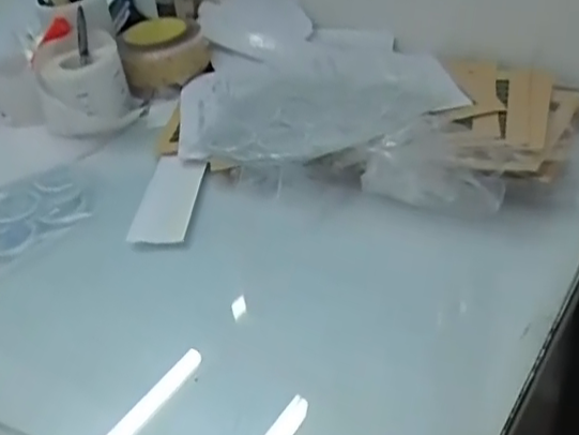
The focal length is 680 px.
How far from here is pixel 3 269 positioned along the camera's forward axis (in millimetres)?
584

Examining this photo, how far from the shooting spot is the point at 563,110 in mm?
655

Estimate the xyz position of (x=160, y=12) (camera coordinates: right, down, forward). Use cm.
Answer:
(-19.5, -30.8, 100.8)

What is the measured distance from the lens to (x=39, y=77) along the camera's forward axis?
0.790 metres

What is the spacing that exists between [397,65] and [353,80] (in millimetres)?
52

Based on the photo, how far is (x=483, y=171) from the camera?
559 mm

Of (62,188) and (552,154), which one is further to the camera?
(62,188)

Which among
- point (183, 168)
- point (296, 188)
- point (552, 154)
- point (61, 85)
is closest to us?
point (552, 154)

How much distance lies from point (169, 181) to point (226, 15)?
0.415 meters

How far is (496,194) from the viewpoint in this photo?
547 mm

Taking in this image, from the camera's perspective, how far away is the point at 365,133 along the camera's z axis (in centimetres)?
64.8

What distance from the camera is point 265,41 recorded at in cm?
93.8

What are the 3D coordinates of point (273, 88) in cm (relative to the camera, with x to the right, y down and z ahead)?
(-1.9, -14.9, 78.1)

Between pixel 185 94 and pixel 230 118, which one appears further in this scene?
pixel 185 94

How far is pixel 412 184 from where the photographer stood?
0.570 m

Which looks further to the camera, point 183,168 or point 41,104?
point 41,104

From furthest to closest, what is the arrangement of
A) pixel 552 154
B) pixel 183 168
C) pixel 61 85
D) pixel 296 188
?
1. pixel 61 85
2. pixel 183 168
3. pixel 296 188
4. pixel 552 154

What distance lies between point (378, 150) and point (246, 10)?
470mm

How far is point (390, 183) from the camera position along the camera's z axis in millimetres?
578

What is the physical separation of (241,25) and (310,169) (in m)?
0.418

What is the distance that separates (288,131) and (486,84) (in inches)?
9.27

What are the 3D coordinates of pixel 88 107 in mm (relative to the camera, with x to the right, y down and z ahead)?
(-231, -126, 767)

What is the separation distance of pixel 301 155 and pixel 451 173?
0.136 metres
